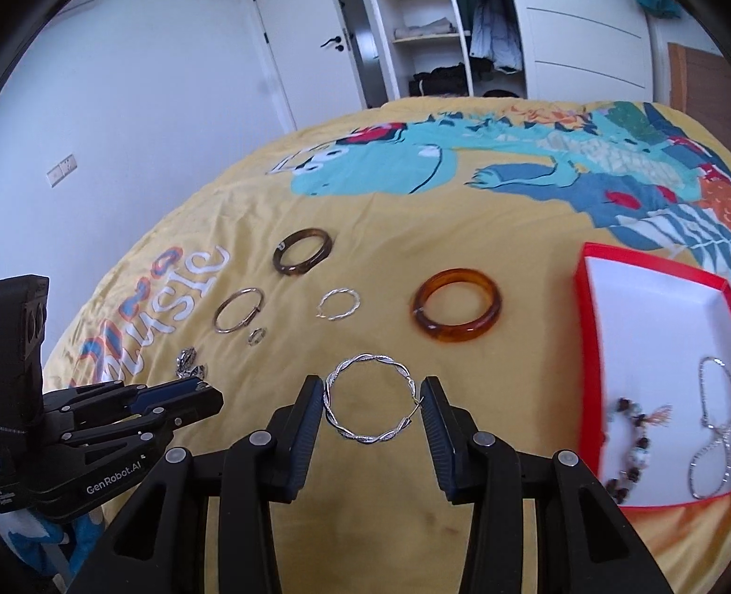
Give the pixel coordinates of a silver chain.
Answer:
(719, 433)

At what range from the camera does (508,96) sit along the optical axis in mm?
1313

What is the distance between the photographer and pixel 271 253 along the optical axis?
36.4 centimetres

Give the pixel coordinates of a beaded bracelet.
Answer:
[631,454]

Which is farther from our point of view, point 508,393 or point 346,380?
point 346,380

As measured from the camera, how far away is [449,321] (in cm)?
22.3

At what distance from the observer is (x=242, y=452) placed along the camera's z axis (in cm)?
6.3

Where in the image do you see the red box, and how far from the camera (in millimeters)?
(586, 318), 164 millimeters

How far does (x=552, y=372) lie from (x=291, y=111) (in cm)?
249.7

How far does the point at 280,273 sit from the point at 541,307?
10.77 inches

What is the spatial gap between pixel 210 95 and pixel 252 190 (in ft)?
5.397

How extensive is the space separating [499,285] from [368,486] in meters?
0.188

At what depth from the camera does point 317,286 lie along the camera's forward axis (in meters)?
0.291

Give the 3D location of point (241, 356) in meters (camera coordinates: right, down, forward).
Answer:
(-0.116, 0.055, 0.250)

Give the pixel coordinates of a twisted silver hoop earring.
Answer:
[365,437]

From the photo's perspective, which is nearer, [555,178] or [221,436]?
[221,436]

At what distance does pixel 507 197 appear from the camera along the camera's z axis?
0.321 m

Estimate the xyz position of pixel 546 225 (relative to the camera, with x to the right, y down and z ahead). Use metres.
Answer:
(0.196, -0.081, 0.266)

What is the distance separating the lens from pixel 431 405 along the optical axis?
94mm

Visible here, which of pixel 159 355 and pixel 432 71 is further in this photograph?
pixel 432 71

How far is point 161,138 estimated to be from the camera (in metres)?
1.205
